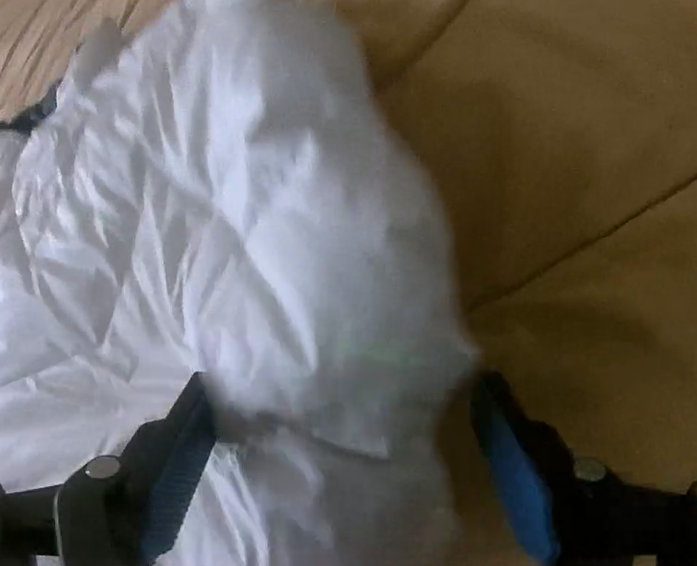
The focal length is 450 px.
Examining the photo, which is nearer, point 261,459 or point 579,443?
point 261,459

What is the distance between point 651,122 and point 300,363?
0.577ft

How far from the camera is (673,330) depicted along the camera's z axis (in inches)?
5.31

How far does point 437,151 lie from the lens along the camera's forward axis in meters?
0.19

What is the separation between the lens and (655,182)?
0.15 meters

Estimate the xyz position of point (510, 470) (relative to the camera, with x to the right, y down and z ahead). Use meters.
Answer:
(0.035, 0.041, 0.088)

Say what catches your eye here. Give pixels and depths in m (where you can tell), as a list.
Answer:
- jacket [175,249]
- bedspread [681,146]: 0.148 m

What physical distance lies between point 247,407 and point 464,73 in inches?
6.96

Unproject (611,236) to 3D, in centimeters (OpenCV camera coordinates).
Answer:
(10.1, -1.7, 15.3)

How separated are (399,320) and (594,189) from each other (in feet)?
0.36

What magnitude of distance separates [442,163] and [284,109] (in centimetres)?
8.8

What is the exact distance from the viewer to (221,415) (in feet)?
0.37

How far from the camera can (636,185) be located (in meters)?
0.15

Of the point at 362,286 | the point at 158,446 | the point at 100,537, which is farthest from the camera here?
the point at 362,286

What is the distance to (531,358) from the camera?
15.3 cm

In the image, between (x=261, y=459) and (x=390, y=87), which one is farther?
(x=390, y=87)

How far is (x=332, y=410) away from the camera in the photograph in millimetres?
105

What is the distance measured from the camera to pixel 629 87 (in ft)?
0.54
